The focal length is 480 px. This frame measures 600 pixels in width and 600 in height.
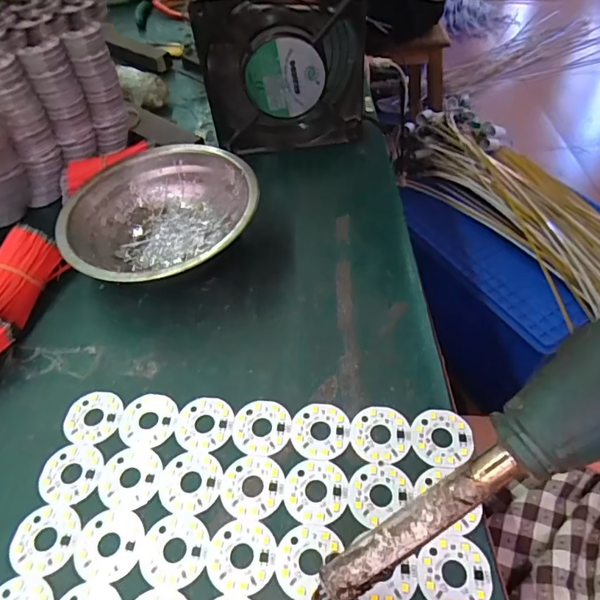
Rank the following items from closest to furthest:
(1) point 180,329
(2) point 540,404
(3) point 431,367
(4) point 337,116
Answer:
1. (2) point 540,404
2. (3) point 431,367
3. (1) point 180,329
4. (4) point 337,116

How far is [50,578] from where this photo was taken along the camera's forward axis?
212 mm

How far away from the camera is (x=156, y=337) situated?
0.295m

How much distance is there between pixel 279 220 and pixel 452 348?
57.7cm

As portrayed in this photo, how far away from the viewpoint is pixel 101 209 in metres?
0.345

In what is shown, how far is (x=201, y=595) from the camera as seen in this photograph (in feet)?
0.670

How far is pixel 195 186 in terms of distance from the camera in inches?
14.16

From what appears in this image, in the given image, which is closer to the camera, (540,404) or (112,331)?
(540,404)

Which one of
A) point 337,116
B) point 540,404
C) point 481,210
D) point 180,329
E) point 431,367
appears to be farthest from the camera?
point 481,210

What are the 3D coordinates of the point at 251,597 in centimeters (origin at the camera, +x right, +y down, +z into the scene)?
(-2.1, 12.7, 20.3)

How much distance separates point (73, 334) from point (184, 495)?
0.425 feet

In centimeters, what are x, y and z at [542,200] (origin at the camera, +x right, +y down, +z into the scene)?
(50.8, -20.8, 100.9)

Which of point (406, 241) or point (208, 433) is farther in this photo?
point (406, 241)

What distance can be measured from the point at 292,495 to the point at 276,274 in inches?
5.77

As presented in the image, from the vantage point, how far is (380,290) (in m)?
0.311

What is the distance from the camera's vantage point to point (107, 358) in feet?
0.940

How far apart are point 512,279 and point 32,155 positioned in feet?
2.706

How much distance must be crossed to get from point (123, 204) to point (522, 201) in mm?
888

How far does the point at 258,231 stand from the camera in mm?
349

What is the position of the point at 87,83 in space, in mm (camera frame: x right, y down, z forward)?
(-153, -156, 356)

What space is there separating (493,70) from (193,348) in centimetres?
218.9

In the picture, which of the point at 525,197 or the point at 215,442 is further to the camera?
the point at 525,197

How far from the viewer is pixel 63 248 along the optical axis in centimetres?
29.8
